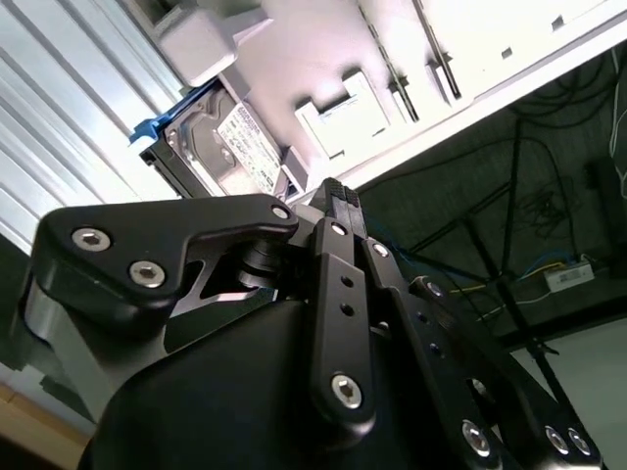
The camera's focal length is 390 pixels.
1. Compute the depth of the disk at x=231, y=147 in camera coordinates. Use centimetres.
~26.3 centimetres
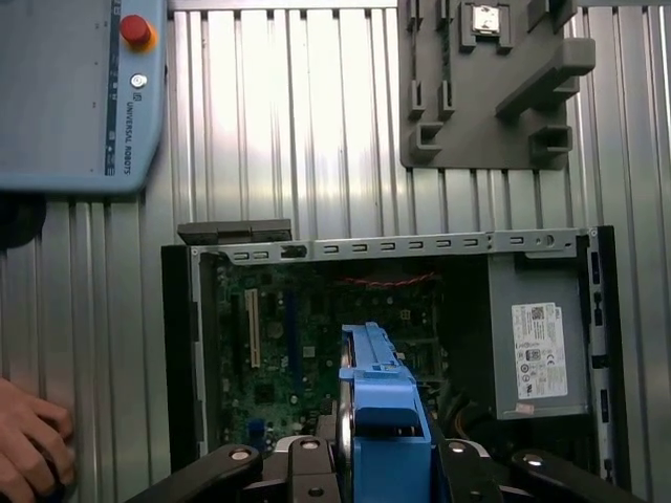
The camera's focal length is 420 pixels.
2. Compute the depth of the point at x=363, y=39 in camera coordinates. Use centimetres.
~50.8 centimetres
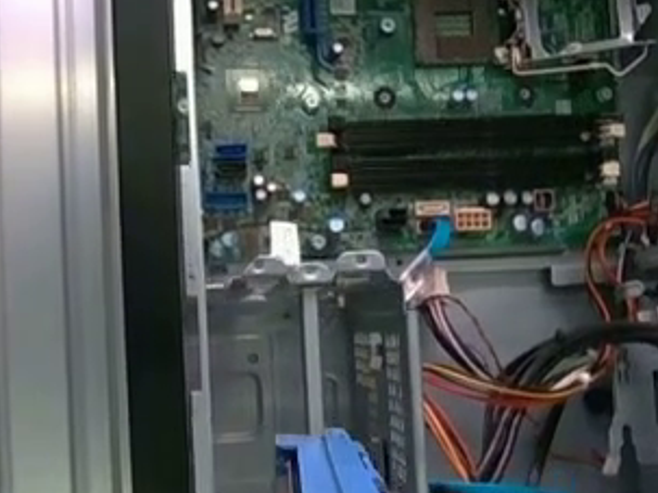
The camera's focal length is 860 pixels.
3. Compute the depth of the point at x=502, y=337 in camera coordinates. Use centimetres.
~46.8 centimetres
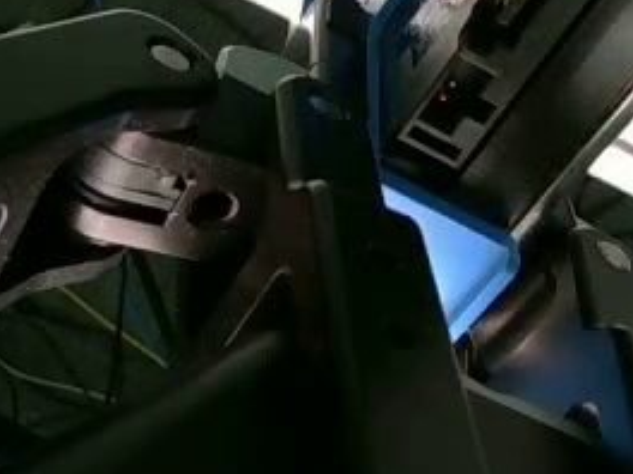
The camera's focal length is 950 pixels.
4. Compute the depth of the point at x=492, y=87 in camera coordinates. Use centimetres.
~12.6 centimetres
